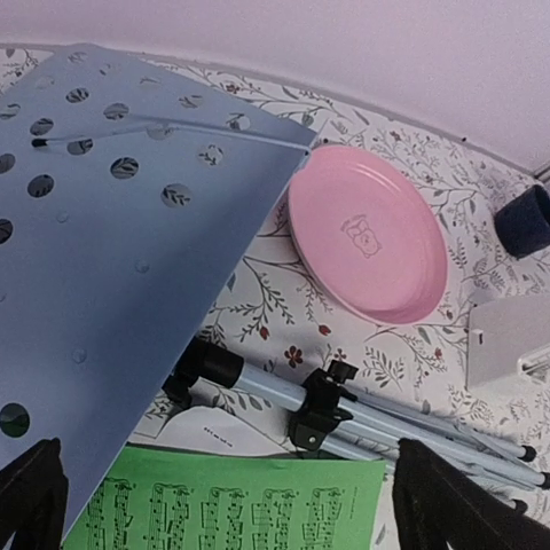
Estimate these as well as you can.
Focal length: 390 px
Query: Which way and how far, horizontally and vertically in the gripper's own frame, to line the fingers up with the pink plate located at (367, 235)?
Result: 13.9 centimeters right / 4.4 centimeters down.
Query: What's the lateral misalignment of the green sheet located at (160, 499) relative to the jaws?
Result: 4.6 centimeters left.
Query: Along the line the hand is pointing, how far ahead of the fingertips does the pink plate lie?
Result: About 29.5 centimeters.
